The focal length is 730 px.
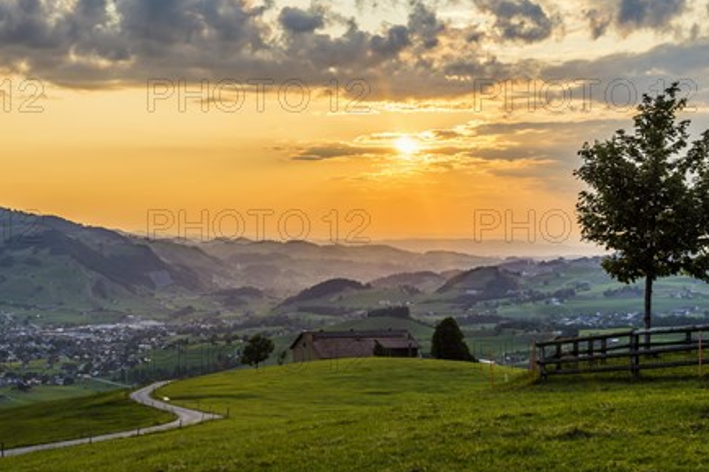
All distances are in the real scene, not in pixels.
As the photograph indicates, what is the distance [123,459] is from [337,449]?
13497mm

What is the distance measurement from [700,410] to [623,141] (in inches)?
1127

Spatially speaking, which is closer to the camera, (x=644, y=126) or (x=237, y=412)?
(x=644, y=126)

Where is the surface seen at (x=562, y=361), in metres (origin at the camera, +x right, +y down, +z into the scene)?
(11.86, 7.23, 42.28)

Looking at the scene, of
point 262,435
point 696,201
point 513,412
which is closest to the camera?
point 513,412

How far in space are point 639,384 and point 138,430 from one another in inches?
1781

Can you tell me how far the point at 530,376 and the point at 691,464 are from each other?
24257 millimetres

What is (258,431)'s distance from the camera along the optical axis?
138 ft

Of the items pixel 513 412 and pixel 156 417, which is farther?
pixel 156 417

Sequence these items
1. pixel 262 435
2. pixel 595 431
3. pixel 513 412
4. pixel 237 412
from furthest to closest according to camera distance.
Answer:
pixel 237 412, pixel 262 435, pixel 513 412, pixel 595 431

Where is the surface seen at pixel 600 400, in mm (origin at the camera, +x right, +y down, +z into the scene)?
(10353, 6999, 31269)

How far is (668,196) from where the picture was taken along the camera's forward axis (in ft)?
160

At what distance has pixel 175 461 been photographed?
32.3m

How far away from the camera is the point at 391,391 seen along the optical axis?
75.7m

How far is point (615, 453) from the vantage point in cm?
2304

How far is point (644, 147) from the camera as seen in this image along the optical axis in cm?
5121

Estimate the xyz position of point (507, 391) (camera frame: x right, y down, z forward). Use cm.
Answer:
(875, 896, 4225)

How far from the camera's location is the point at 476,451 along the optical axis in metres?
25.4

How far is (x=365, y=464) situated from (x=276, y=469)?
11.5ft

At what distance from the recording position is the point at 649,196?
163 ft

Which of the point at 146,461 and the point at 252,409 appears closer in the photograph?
the point at 146,461

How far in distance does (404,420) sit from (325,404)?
3540 centimetres

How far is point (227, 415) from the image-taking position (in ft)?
210
